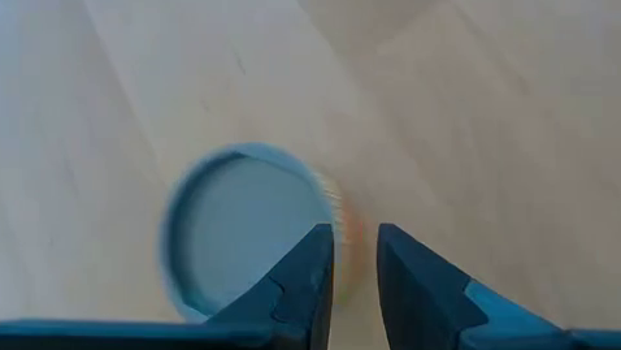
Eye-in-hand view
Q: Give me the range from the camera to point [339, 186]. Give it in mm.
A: The depth is 166 mm.
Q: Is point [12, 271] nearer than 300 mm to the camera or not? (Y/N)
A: Y
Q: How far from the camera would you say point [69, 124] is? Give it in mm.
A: Its depth is about 224 mm.
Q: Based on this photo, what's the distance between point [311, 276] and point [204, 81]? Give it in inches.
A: Roughly 5.8 in in a straight line.
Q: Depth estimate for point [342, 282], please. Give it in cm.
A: I'd say 15.6 cm.
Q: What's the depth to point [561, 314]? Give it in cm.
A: Its depth is about 13.3 cm.
